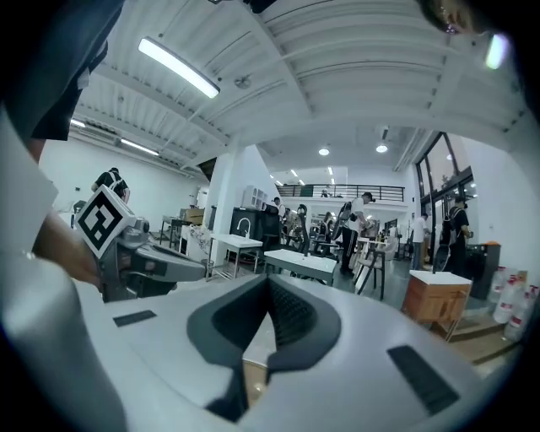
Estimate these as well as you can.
The surface at [212, 148] and the surface at [229, 181] are 1.45 metres apart.
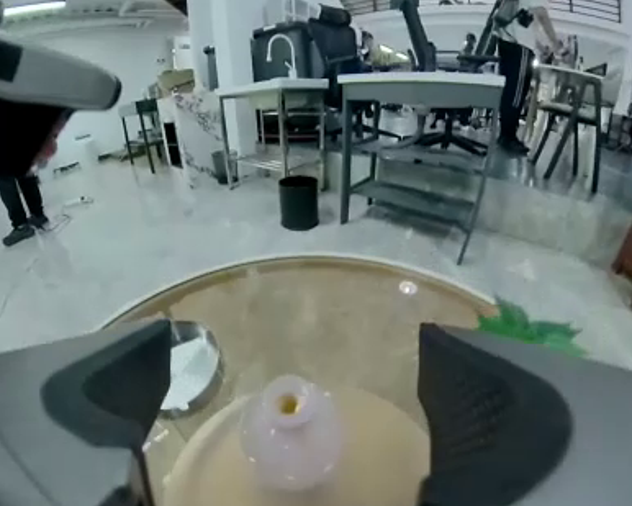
The surface at [66, 197] and the surface at [143, 207] are 1.38 metres apart.
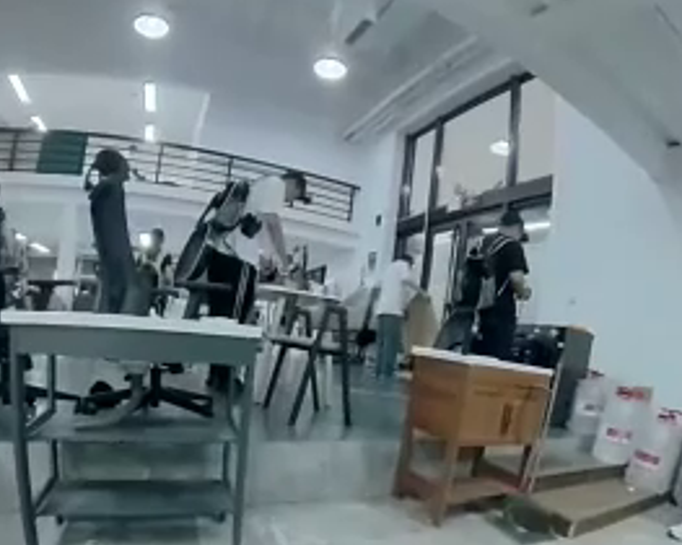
The surface at [506, 413] and the surface at [348, 58] are 5.88 metres apart.
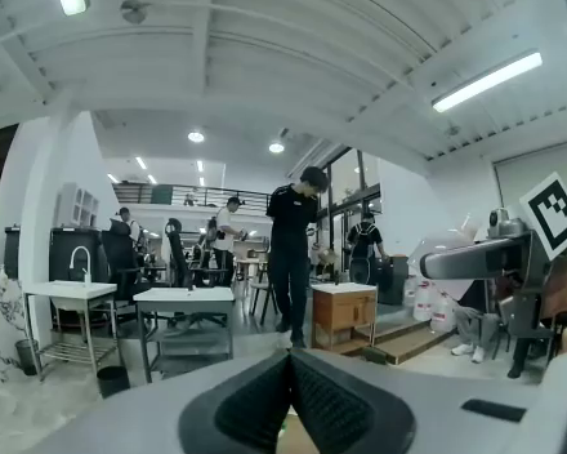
The surface at [441, 342] and the surface at [146, 96] are 4.24 metres apart.
